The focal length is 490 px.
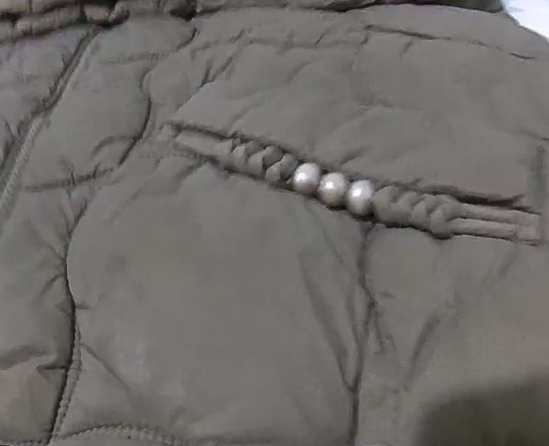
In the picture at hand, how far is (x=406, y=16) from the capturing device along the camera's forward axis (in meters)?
0.26

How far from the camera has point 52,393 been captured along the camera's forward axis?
115 mm

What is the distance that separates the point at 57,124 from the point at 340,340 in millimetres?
153

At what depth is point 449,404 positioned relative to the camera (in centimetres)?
10.6

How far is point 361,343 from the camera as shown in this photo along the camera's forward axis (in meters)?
0.12

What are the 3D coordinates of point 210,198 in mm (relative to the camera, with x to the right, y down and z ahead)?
(-20, -8, 155)

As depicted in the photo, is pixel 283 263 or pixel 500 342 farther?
pixel 283 263

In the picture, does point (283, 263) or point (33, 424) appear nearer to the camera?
point (33, 424)

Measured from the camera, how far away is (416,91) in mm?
191

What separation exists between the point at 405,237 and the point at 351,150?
39 mm

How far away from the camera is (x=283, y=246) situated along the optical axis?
142 mm

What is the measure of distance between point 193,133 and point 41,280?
0.08 metres

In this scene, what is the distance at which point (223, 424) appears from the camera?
0.11 m

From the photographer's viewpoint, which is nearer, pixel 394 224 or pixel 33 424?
pixel 33 424

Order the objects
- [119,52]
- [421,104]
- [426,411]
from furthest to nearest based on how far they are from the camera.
1. [119,52]
2. [421,104]
3. [426,411]

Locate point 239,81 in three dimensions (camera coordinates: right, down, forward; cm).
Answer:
(-1.3, -6.1, 20.5)

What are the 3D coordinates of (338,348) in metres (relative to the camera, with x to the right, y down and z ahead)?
(0.017, 0.031, 0.122)

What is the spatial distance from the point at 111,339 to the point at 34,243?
0.174 feet

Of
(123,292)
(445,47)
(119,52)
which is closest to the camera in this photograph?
(123,292)

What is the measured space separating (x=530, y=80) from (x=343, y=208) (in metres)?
0.12

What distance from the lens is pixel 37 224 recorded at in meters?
0.16

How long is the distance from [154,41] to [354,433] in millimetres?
223

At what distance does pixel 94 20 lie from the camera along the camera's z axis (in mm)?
297
